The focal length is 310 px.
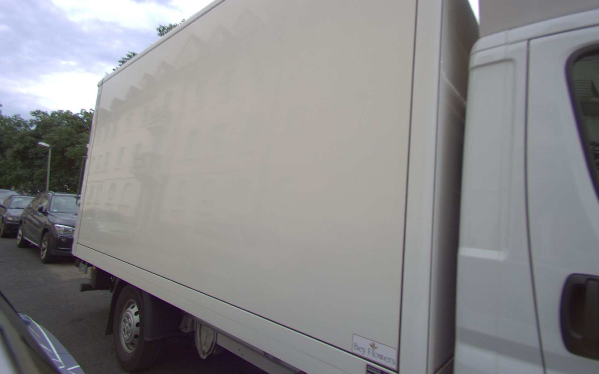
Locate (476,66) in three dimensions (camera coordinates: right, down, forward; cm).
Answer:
(60, -39, 103)

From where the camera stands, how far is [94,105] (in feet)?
13.0

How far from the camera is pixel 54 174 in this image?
26375 mm

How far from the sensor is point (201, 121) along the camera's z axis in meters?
2.28

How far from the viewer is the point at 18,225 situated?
8.55 meters

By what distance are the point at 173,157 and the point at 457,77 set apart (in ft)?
6.54

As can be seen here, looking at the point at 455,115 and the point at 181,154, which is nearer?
the point at 455,115

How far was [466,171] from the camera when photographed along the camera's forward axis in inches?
42.3

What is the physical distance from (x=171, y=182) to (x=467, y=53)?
2093 mm

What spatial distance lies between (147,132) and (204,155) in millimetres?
962

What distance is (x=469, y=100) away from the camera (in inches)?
41.3

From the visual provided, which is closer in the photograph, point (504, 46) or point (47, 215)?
point (504, 46)

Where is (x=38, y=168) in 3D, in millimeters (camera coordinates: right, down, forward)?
(-23718, -1604, 28764)

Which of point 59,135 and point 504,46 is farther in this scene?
point 59,135

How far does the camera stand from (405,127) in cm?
126

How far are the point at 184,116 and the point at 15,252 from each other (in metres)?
7.55

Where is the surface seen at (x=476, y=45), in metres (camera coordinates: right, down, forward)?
(0.62, -0.47, 1.07)

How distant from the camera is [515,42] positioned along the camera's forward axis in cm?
101

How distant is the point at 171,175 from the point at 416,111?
1553mm

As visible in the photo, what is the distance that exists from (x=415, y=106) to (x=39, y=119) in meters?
39.2

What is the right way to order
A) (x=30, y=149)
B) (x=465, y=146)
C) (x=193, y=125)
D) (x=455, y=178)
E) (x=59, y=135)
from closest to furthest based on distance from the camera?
(x=455, y=178) < (x=465, y=146) < (x=193, y=125) < (x=59, y=135) < (x=30, y=149)

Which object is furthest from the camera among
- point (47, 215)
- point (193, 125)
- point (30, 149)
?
point (30, 149)

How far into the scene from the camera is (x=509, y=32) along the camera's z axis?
113 centimetres
